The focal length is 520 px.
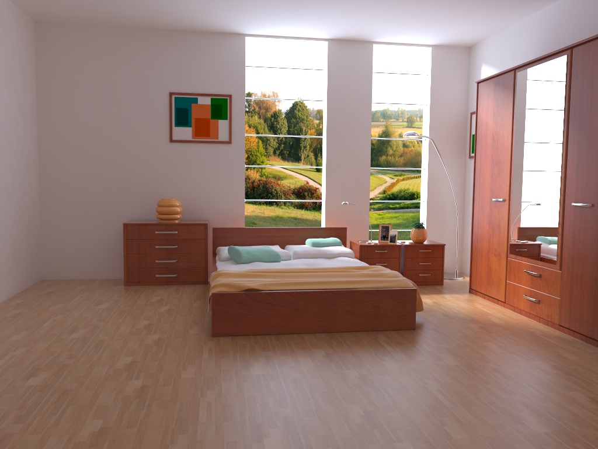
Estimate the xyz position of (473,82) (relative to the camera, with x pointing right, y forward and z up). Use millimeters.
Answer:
(1961, 5826, 1600)

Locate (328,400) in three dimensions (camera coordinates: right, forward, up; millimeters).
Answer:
(140, 2457, -833)

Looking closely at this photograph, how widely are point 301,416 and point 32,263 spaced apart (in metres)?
3.87

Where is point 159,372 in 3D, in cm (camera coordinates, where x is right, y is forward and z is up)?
(-75, 279, -80)

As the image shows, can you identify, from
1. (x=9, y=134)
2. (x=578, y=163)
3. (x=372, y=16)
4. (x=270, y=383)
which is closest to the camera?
(x=270, y=383)

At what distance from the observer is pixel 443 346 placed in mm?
3289

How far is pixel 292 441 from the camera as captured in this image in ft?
6.76

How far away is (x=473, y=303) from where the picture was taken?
4.51 meters

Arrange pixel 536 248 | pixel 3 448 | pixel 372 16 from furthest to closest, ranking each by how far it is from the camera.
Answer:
pixel 372 16
pixel 536 248
pixel 3 448

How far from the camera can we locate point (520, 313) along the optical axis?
13.6ft

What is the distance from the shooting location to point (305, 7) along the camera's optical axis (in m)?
4.64

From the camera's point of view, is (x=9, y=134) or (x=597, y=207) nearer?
(x=597, y=207)

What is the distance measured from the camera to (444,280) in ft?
18.4

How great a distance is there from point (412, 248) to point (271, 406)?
3.18m

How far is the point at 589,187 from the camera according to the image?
338 cm

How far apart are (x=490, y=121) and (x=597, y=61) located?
4.28 feet

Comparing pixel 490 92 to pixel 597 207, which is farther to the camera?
pixel 490 92

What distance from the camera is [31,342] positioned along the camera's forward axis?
3.27m

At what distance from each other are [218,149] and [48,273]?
2.18 m

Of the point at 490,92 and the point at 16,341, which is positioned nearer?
the point at 16,341

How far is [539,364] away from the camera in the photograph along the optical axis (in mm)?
2986

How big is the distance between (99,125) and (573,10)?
448 cm

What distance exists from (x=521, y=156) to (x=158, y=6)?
3.39 metres
